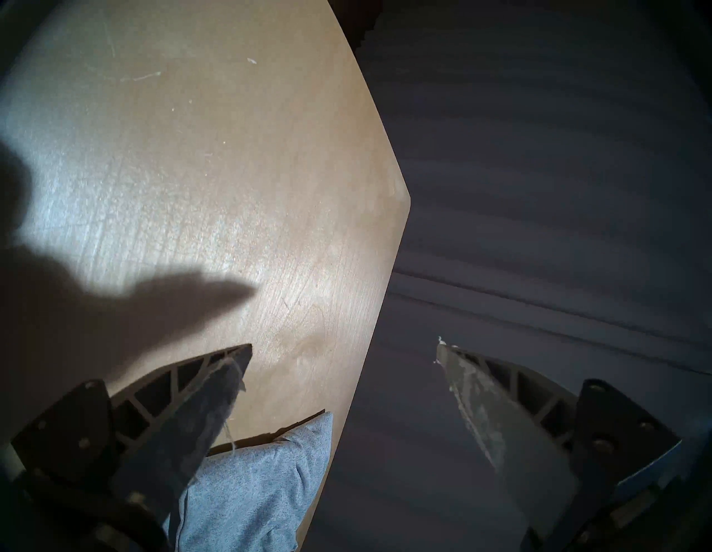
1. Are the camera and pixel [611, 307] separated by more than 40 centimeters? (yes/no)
yes
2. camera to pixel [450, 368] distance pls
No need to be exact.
10 centimeters
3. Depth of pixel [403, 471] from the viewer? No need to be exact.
80 centimeters
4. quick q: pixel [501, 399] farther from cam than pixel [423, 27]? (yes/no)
no
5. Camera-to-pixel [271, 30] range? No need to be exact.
14 centimeters
